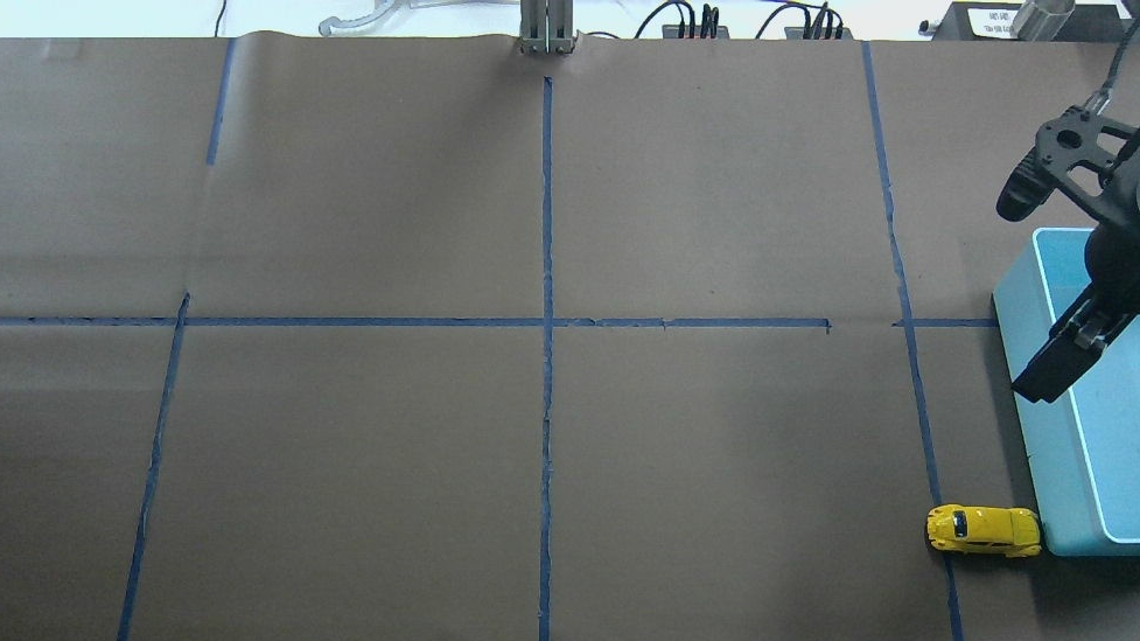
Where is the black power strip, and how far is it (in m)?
(710, 27), 1.123 m
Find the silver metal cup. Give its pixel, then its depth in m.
(1034, 20), 1.076 m
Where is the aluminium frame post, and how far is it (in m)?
(546, 27), 0.992 m
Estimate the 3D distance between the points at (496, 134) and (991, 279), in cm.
59.6
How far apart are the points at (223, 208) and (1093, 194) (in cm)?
85.1
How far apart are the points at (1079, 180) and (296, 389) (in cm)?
71.2
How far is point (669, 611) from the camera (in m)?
0.789
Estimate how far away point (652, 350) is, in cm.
88.8
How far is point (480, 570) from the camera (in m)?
0.800
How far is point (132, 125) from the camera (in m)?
0.986
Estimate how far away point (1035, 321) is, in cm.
81.9
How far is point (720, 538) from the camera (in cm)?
81.7
